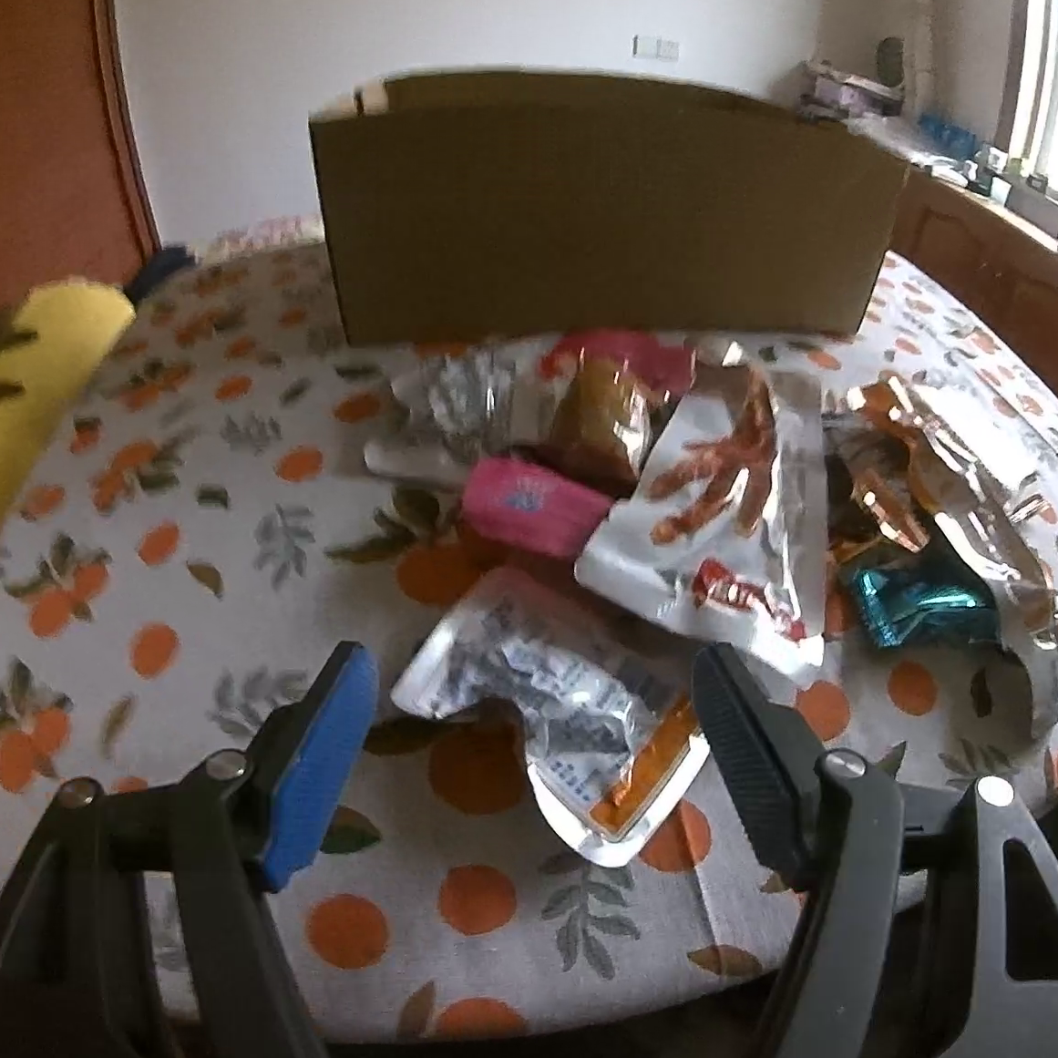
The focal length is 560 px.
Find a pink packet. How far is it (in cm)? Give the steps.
Position in the image: (533, 505)
Edge pixels: (466, 482), (592, 532)
Size in the image = √((592 - 466)² + (532 - 482)²) = 136 px
True size ≈ 4.1 cm
Distance = focal length × true size / size in the image = 560 × 4.1 / 136 = 16.9 cm
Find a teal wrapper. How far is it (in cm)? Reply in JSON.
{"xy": [920, 605], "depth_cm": 15.5}
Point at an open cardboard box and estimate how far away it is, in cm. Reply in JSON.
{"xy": [606, 204], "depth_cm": 22.8}
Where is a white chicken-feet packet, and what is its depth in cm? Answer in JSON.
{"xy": [724, 514], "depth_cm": 17.1}
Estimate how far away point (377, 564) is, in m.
0.182
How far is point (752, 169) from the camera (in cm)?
21.7
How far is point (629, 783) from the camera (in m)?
0.126
